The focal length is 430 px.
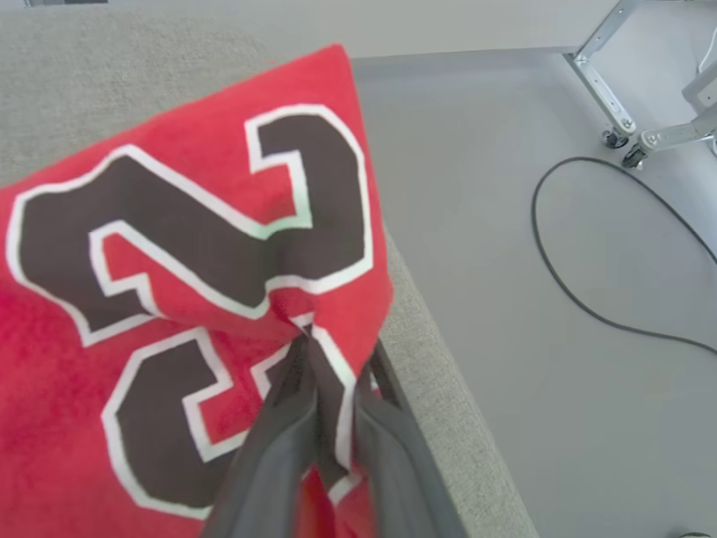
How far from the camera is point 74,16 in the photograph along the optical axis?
267 millimetres

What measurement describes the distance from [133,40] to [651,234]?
71.0cm

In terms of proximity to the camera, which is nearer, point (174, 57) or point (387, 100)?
point (174, 57)

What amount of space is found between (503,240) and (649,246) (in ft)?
0.777

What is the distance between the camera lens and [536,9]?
0.680 m

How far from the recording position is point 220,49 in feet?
0.960

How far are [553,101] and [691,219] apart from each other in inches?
11.15

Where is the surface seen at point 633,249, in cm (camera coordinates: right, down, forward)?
(39.5, -2.8, 64.9)

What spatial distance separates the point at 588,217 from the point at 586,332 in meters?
0.182

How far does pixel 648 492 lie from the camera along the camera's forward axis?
0.508 metres

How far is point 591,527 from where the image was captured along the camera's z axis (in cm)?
49.1

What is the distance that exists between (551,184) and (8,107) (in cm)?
64.9

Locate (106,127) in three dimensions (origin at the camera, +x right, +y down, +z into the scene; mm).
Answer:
(-137, -77, 227)

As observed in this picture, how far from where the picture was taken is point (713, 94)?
2.131ft

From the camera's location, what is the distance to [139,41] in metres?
0.273

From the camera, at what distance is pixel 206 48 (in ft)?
0.962

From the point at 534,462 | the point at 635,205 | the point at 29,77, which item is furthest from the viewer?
the point at 635,205

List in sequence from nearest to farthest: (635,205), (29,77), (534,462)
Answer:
1. (29,77)
2. (534,462)
3. (635,205)

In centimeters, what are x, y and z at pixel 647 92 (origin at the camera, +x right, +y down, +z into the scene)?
(49.8, -30.5, 77.3)

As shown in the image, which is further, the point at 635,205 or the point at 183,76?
the point at 635,205

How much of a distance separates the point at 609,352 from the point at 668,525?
19.6 centimetres

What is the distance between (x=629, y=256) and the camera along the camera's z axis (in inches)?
25.24

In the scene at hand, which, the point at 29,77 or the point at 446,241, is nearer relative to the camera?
the point at 29,77
